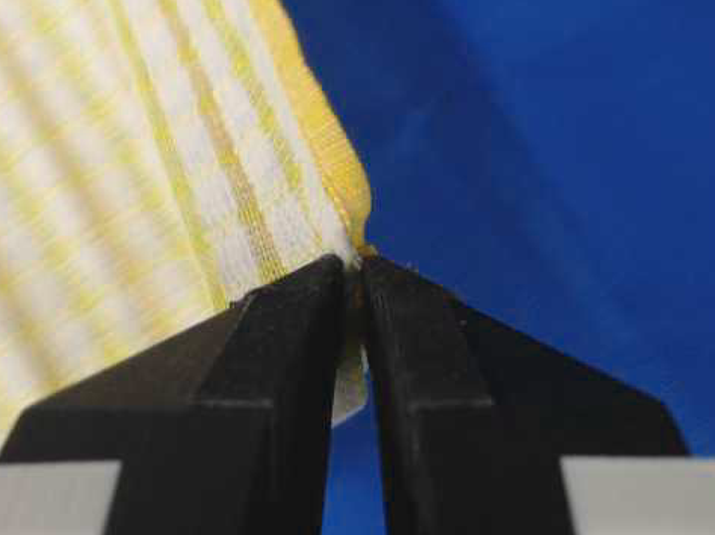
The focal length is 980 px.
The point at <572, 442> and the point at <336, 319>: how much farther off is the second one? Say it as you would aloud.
Five centimetres
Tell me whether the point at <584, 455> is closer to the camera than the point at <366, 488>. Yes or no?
Yes
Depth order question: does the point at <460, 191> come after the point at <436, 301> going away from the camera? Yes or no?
Yes
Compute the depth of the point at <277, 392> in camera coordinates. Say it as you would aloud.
Nine centimetres
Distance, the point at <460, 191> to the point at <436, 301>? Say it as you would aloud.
Ten centimetres
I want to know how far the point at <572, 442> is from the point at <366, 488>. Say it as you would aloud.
Thirteen centimetres
